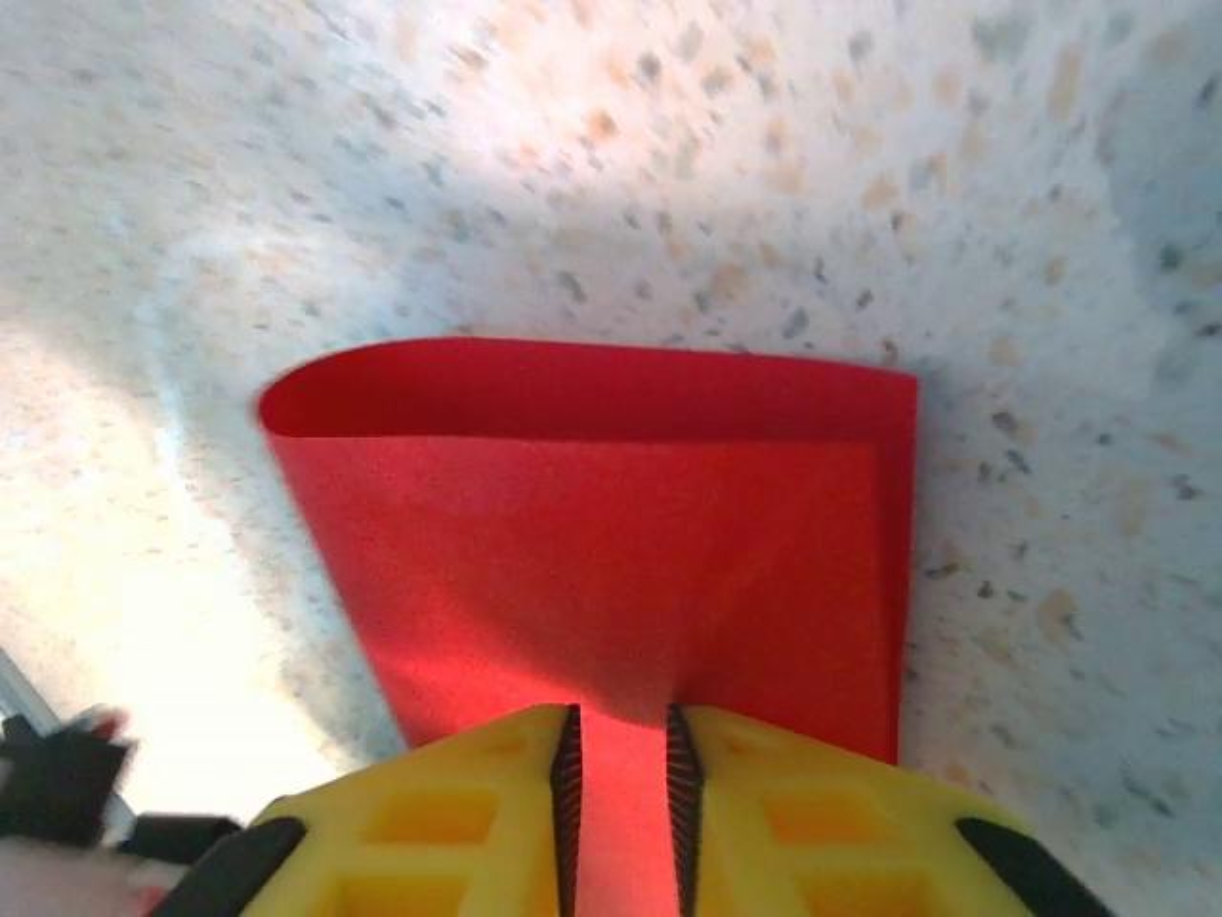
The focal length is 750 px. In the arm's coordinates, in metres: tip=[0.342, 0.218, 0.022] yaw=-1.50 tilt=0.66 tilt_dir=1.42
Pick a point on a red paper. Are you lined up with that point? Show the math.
Red paper: pixel (613, 530)
Going straight down, the gripper lands at: (678, 695)
Offset right in the picture: about -0.009 m
Offset up in the picture: about 0.023 m
Picture right, in the arm's axes = (cos(yaw), sin(yaw)) = (cos(-1.50), sin(-1.50)) = (0.071, -0.997)
Picture up, in the arm's axes = (-sin(yaw), cos(yaw)) = (0.997, 0.071)
Move = offset right * picture right + offset up * picture up = -0.009 * (0.071, -0.997) + 0.023 * (0.997, 0.071) = (0.022, 0.011) m
Target = tip + move = (0.342, 0.218) + (0.022, 0.011) = (0.364, 0.229) m
Distance to move = sqrt(0.022^2 + 0.011^2) = 0.025 m
Lined up (within 0.02 m)? 0.025 >= 0.02, so no
